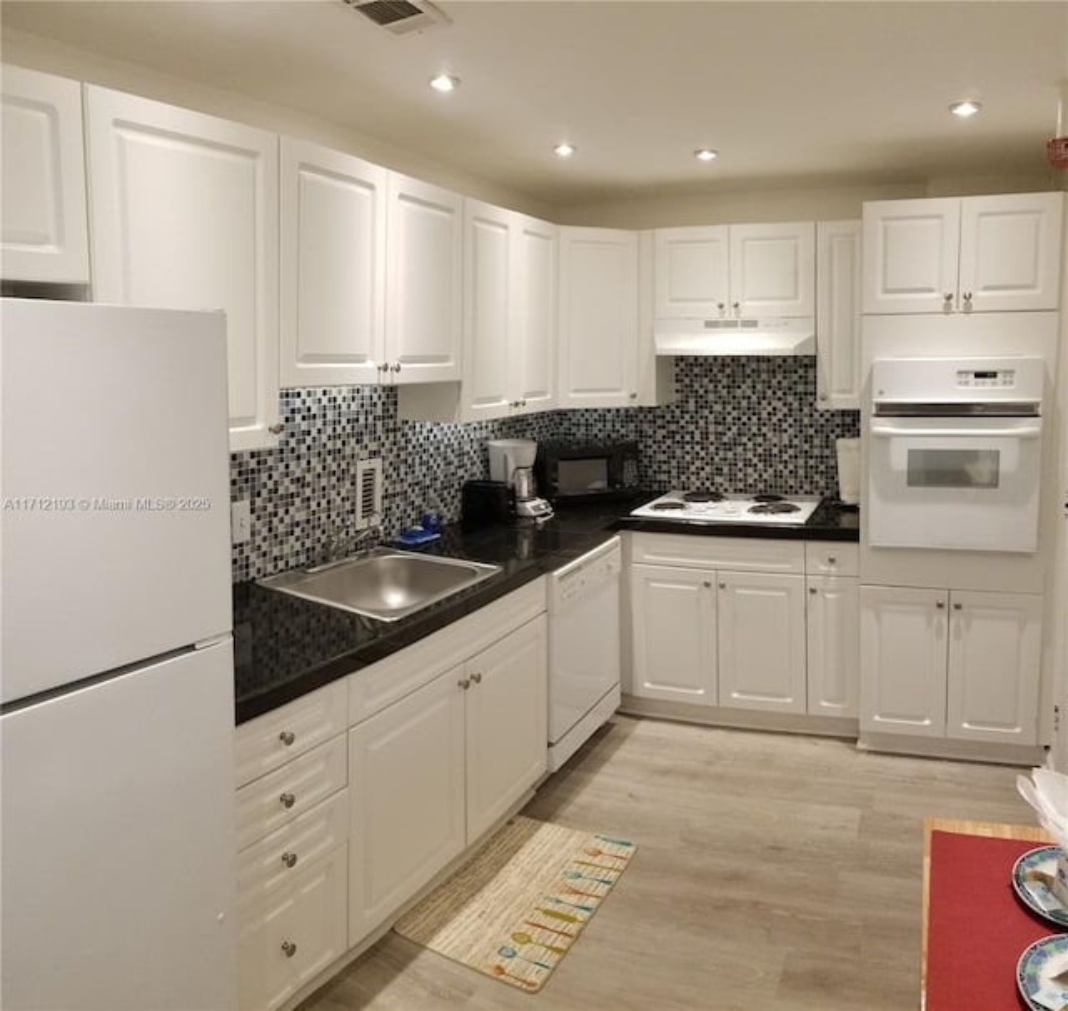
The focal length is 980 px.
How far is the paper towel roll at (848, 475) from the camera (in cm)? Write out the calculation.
Edge pixels: (848, 437), (848, 505)
Real span ≈ 30.5 cm
Span in the image = 505 − 437 = 68 px
Distance from the camera = focal length × real span ÷ span in the image = 980 × 30.5 ÷ 68 = 439.6 cm
